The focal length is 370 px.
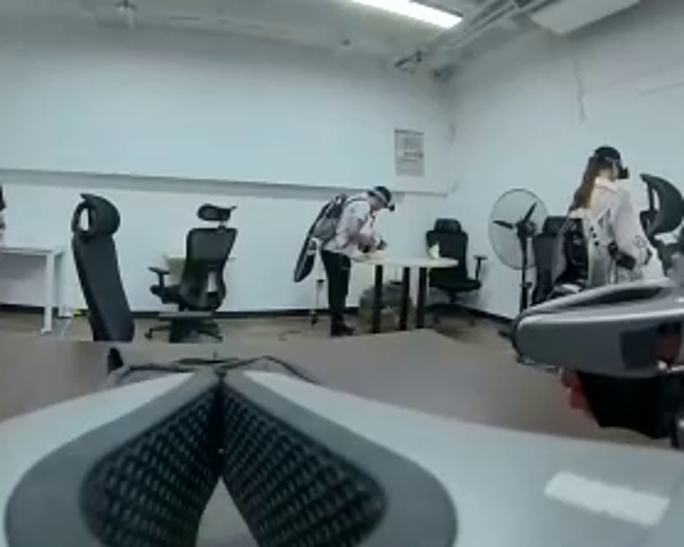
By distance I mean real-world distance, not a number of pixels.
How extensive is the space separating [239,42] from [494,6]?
2588mm

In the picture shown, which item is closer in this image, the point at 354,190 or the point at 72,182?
the point at 72,182

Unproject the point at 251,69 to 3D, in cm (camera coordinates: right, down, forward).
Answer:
(-84.3, -210.0, 336.2)

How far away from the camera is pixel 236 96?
10.974 ft

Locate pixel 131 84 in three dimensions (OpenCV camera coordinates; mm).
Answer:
(-1936, -1792, 2788)

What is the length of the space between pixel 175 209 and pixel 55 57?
1979mm

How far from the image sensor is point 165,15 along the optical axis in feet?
8.476

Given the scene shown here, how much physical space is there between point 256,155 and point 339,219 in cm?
110.4

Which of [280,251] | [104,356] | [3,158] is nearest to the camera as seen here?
[104,356]

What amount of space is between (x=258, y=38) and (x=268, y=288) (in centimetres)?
270.8

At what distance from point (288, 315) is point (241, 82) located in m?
2.556

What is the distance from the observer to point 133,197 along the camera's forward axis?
307.9 cm

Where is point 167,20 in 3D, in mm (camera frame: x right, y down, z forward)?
(-1538, -2421, 2707)

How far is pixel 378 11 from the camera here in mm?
3345

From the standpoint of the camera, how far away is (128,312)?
52.48 inches

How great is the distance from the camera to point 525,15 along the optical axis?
3266 mm

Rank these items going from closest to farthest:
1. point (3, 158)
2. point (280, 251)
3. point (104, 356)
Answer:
1. point (104, 356)
2. point (3, 158)
3. point (280, 251)

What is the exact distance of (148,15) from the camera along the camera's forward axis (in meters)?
2.534

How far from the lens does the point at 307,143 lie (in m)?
3.824

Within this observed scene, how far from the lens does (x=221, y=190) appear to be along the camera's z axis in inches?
137.99

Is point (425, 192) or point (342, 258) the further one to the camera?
point (425, 192)

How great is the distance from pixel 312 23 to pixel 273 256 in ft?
8.108
